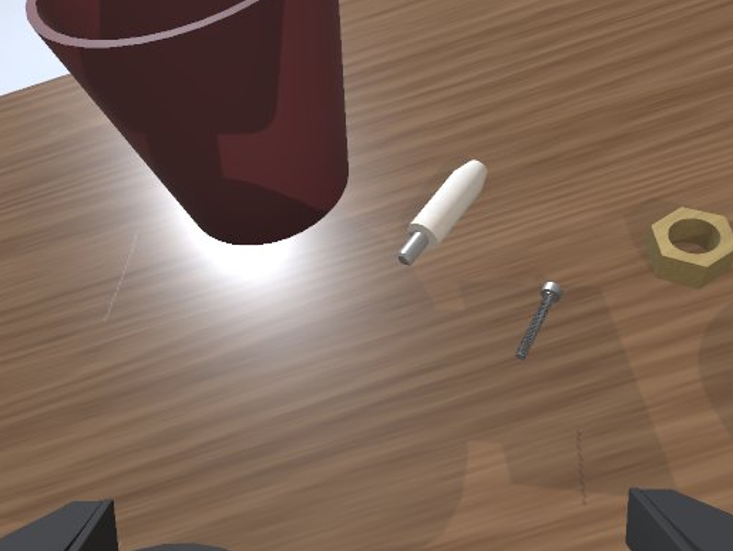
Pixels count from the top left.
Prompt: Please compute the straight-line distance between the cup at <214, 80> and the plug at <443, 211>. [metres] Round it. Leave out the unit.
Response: 0.08

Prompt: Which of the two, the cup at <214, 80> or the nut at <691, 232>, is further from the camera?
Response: nut

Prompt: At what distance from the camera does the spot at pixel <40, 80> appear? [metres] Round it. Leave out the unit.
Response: 1.54

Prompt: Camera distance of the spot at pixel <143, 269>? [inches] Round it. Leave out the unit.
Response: 9

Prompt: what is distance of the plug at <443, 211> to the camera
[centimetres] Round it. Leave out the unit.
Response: 21

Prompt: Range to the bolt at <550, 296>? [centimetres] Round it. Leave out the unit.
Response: 19

